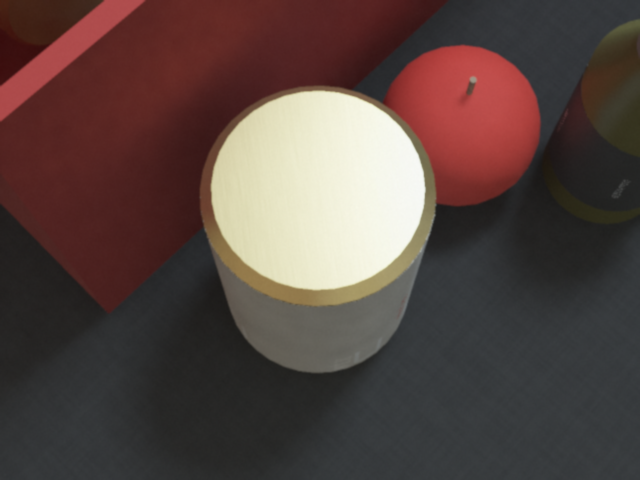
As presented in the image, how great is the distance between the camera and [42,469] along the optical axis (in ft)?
1.292

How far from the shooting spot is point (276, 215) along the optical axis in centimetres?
31.1

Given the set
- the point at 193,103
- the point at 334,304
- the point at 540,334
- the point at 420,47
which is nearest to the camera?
the point at 334,304

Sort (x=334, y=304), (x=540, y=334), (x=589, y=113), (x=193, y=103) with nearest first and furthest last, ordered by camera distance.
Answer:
(x=334, y=304) → (x=193, y=103) → (x=589, y=113) → (x=540, y=334)

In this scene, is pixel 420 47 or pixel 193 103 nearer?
pixel 193 103

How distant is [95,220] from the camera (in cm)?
34.0

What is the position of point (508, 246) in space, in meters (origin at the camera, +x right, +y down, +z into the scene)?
(0.079, 0.003, 0.424)

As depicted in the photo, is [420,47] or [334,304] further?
[420,47]

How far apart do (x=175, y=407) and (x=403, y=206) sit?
0.474ft

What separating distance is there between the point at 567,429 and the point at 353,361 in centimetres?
8.9

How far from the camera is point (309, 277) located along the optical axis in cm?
30.4

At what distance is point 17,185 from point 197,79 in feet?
0.230

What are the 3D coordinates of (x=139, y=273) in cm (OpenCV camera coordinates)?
(-7.3, 1.3, 40.8)

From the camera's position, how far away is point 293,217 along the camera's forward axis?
0.311 m

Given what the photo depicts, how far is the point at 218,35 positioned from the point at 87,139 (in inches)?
2.06

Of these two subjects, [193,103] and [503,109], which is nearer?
[193,103]

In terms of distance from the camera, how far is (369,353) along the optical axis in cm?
39.6

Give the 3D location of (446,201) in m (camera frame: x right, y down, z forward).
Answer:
(0.050, -0.015, 0.402)

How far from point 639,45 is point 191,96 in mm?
149

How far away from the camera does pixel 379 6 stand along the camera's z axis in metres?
0.400

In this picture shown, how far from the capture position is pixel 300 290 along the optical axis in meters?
0.304

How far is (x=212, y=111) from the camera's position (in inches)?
13.76

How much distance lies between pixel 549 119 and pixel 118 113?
0.215 m
